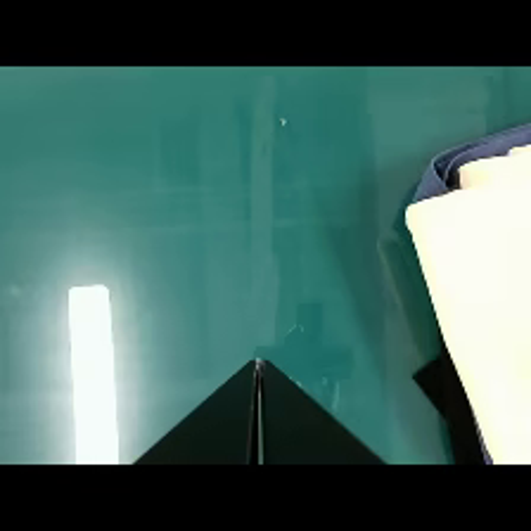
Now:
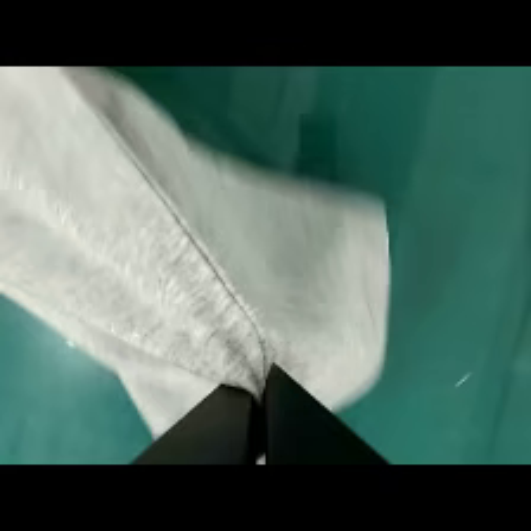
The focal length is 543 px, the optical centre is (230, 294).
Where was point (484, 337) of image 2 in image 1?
[360, 428]
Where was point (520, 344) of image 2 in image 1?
[388, 428]
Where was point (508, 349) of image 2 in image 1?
[381, 434]
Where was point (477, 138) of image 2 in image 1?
[304, 285]
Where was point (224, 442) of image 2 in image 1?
on the gripper
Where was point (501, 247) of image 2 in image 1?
[347, 356]
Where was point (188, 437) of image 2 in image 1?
on the gripper
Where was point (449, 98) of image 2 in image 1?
[277, 264]
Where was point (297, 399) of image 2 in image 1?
on the gripper
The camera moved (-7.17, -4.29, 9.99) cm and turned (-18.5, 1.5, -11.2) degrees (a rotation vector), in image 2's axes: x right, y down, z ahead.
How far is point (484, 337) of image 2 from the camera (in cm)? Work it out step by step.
Match in image 1: (360, 428)
Lens distortion: small
Corrected for the turn = (360, 428) rotated by (18.5, -1.5, 11.2) degrees = (331, 271)
Parallax in x = 331 - 484 = -153 px
Pixels from centre = 331 - 230 = 101 px
Depth = (focal length * move right - pixels from centre * move ahead) / parallax = (543 * (-7.17) - 101 * 9.99) / (-153) = (-3893.31 - 1008.99) / (-153) = -4902.3 / (-153) = 32.0 cm
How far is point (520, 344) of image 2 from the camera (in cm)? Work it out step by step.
Match in image 1: (388, 428)
Lens distortion: small
Corrected for the turn = (388, 428) rotated by (18.5, -1.5, 11.2) degrees = (357, 276)
Parallax in x = 357 - 520 = -163 px
Pixels from centre = 357 - 230 = 127 px
Depth = (focal length * move right - pixels from centre * move ahead) / parallax = (543 * (-7.17) - 127 * 9.99) / (-163) = (-3893.31 - 1268.73) / (-163) = -5162.04 / (-163) = 31.7 cm
